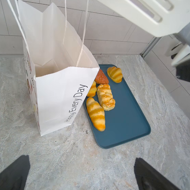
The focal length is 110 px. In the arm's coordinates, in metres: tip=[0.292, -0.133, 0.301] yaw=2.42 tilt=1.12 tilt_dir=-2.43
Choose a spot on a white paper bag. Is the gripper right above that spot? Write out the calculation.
White paper bag: pixel (59, 85)
Spot straight below the gripper: (52, 178)
Error right in the picture ≈ -0.024 m, ignoring height (the point only appears right of the landing spot because of the viewpoint)
Error up in the picture ≈ 0.112 m
Picture right, in the arm's axes = (cos(yaw), sin(yaw)) = (cos(2.42), sin(2.42)) = (-0.751, 0.661)
Picture up, in the arm's axes = (-sin(yaw), cos(yaw)) = (-0.661, -0.751)
Move = error right × picture right + error up × picture up = -0.024 × (-0.751, 0.661) + 0.112 × (-0.661, -0.751) = (-0.056, -0.100) m
Goal = tip + move = (0.292, -0.133) + (-0.056, -0.100) = (0.236, -0.233) m
Length of the move = √((-0.056)² + (-0.100)²) = 0.115 m
Lined up (within 0.02 m)? 0.115 ≥ 0.02, so no
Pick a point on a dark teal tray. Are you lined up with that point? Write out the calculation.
Dark teal tray: pixel (122, 121)
Spot straight below the gripper: (52, 178)
Error right in the picture ≈ 0.265 m
Error up in the picture ≈ 0.186 m
Picture right, in the arm's axes = (cos(yaw), sin(yaw)) = (cos(2.42), sin(2.42)) = (-0.751, 0.661)
Picture up, in the arm's axes = (-sin(yaw), cos(yaw)) = (-0.661, -0.751)
Move = error right × picture right + error up × picture up = 0.265 × (-0.751, 0.661) + 0.186 × (-0.661, -0.751) = (-0.322, 0.035) m
Goal = tip + move = (0.292, -0.133) + (-0.322, 0.035) = (-0.030, -0.098) m
Length of the move = √((-0.322)² + 0.035²) = 0.324 m
Lined up (within 0.02 m)? 0.324 ≥ 0.02, so no
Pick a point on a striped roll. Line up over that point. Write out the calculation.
Striped roll: pixel (95, 113)
Spot straight below the gripper: (52, 178)
Error right in the picture ≈ 0.130 m
Error up in the picture ≈ 0.189 m
Picture right, in the arm's axes = (cos(yaw), sin(yaw)) = (cos(2.42), sin(2.42)) = (-0.751, 0.661)
Picture up, in the arm's axes = (-sin(yaw), cos(yaw)) = (-0.661, -0.751)
Move = error right × picture right + error up × picture up = 0.130 × (-0.751, 0.661) + 0.189 × (-0.661, -0.751) = (-0.223, -0.056) m
Goal = tip + move = (0.292, -0.133) + (-0.223, -0.056) = (0.069, -0.189) m
Length of the move = √((-0.223)² + (-0.056)²) = 0.230 m
Lined up already (within 0.02 m)? 0.230 ≥ 0.02, so no
